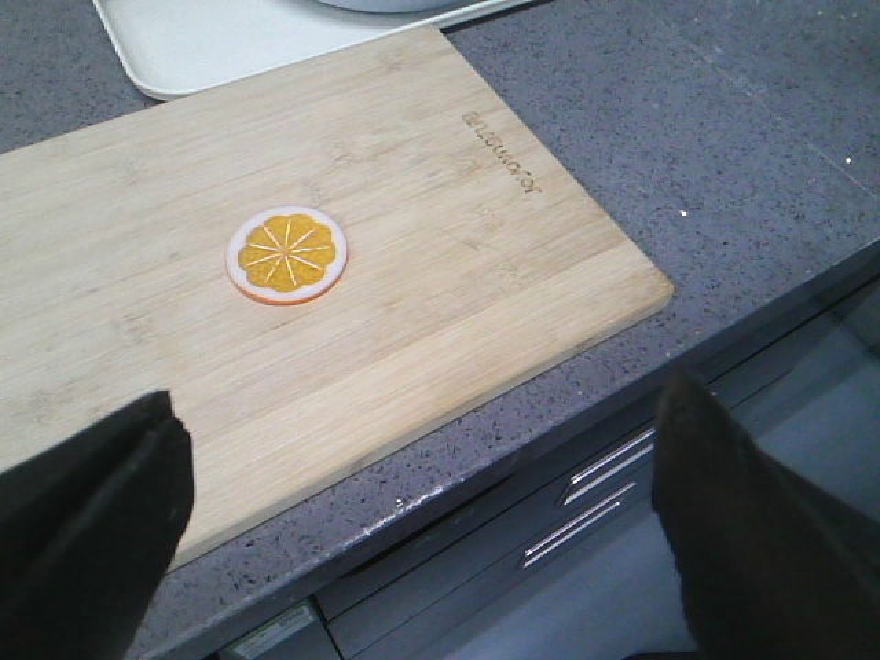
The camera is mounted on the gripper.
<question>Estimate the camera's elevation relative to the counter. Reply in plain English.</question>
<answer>It's 27.4 centimeters up.</answer>
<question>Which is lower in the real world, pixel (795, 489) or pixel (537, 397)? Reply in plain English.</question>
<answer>Pixel (537, 397) is lower.</answer>
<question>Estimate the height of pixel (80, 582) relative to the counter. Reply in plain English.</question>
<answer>It's 19.2 centimeters up.</answer>
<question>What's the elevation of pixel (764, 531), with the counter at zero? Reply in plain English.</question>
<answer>Its height is 19.4 centimeters.</answer>
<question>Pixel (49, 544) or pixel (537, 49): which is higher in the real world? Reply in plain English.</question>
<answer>It's pixel (49, 544).</answer>
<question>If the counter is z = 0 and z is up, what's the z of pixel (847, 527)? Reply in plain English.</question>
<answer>Its height is 20.2 centimeters.</answer>
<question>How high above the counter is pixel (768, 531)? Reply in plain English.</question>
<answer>Its height is 19.4 centimeters.</answer>
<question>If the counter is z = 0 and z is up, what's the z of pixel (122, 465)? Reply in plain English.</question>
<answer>Its height is 18.9 centimeters.</answer>
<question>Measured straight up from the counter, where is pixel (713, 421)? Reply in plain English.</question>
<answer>It's 18.9 centimeters up.</answer>
